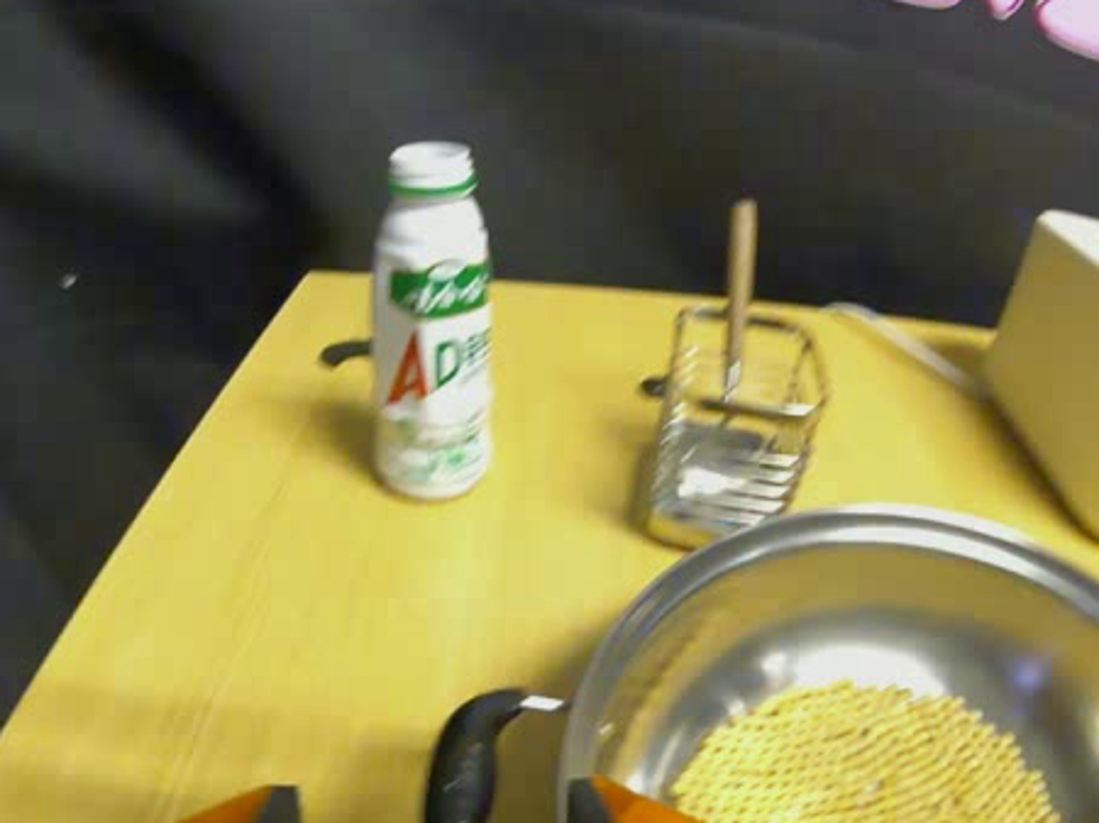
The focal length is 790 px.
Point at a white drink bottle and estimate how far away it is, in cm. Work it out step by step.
Location: (431, 326)
Edge pixels: (371, 323), (491, 320)
Size in the image = sqrt((491 - 371)**2 + (323 - 320)**2) = 120 px
Actual size ~ 5.3 cm
Distance = focal length * actual size / size in the image = 790 * 5.3 / 120 = 34.9 cm
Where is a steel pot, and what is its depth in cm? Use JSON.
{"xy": [941, 619], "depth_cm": 27.7}
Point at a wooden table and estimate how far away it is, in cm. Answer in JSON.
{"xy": [233, 643], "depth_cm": 31.4}
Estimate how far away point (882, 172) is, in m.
0.627
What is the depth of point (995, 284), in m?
0.677
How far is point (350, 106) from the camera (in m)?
0.595
